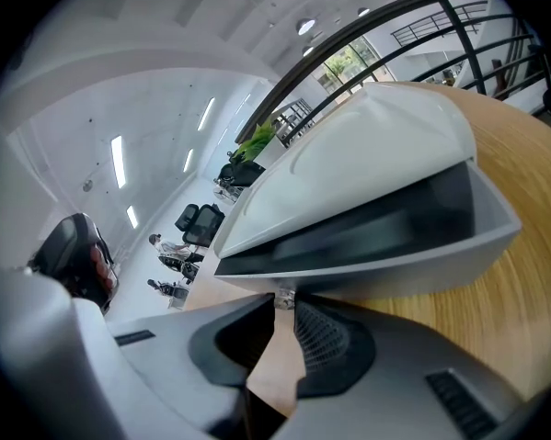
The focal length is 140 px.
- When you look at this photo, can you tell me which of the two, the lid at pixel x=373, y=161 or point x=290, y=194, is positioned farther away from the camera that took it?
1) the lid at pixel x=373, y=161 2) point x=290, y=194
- 2) point x=290, y=194
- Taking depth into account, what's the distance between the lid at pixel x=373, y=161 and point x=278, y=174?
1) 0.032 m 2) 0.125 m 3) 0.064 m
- 2) 0.125 m
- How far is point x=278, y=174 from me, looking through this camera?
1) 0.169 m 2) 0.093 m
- 1) 0.169 m
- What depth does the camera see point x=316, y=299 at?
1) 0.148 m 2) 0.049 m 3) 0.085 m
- 3) 0.085 m
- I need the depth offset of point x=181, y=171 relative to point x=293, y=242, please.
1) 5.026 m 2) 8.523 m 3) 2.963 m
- 1) 5.026 m
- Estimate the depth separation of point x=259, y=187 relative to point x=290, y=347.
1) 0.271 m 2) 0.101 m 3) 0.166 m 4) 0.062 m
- 2) 0.101 m
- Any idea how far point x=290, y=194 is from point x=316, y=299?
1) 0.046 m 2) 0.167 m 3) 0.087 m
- 3) 0.087 m
